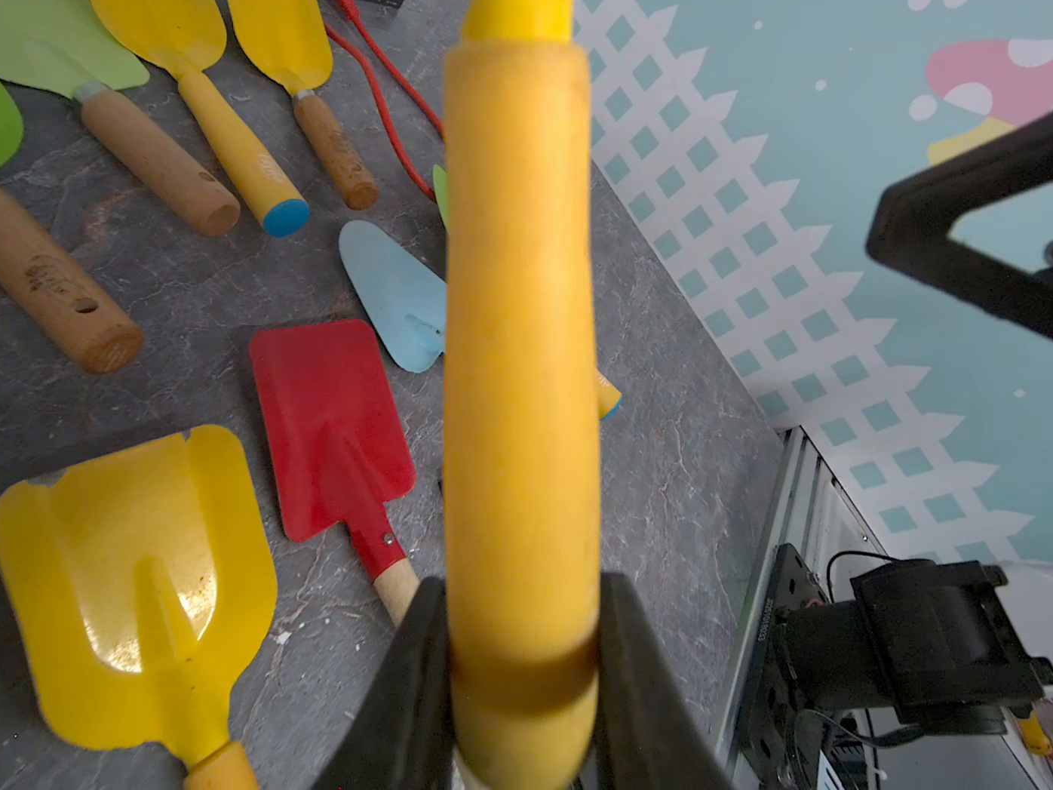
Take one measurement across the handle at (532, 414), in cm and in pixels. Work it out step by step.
Physical span: about 2.1 cm
Edge pixels: (445, 414), (594, 414)
Span in pixels = 594 - 445 = 149 px
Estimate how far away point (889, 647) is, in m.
0.327
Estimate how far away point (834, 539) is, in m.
0.554
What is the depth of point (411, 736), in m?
0.063
